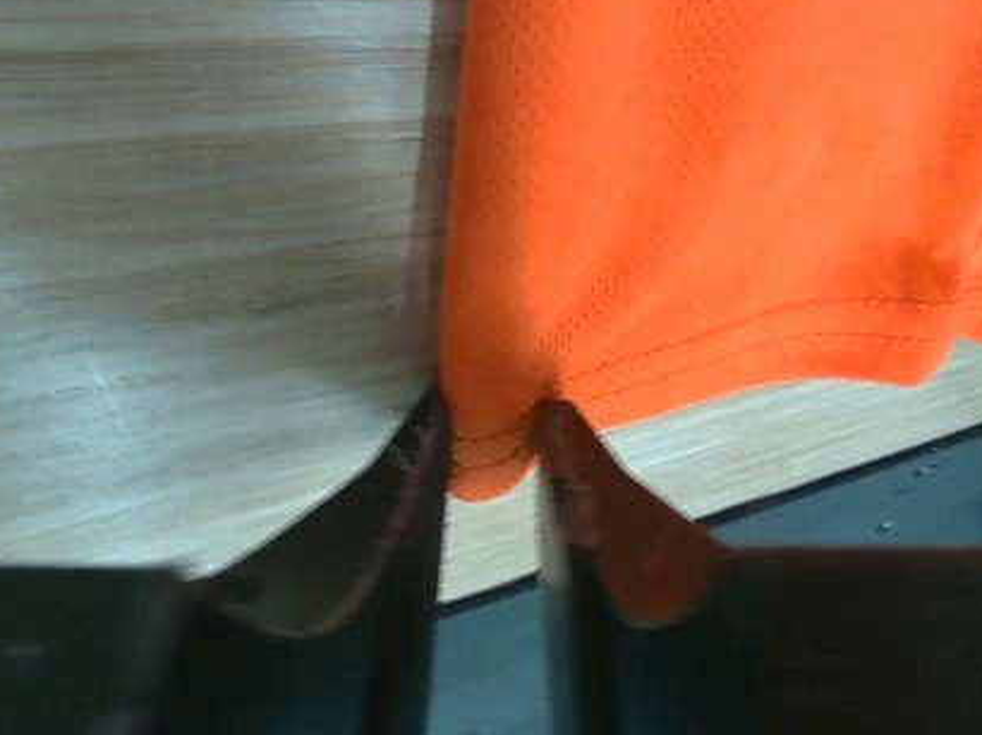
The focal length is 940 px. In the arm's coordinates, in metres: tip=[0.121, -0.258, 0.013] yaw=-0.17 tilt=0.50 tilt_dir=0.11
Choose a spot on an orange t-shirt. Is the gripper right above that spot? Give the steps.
Orange t-shirt: pixel (875, 29)
Going straight down, the gripper lands at: (495, 414)
Error right in the image ≈ 0.062 m
Error up in the image ≈ 0.052 m
Image right, in the arm's axes = (cos(yaw), sin(yaw)) = (cos(-0.17), sin(-0.17)) = (0.986, -0.169)
Image up, in the arm's axes = (-sin(yaw), cos(yaw)) = (0.169, 0.986)
Move = error right · image right + error up · image up = 0.062 · (0.986, -0.169) + 0.052 · (0.169, 0.986) = (0.070, 0.041) m
Goal = tip + move = (0.121, -0.258) + (0.070, 0.041) = (0.191, -0.217) m
Distance to move = √(0.070² + 0.041²) = 0.081 m
Lined up (within 0.02 m)? 0.081 ≥ 0.02, so no
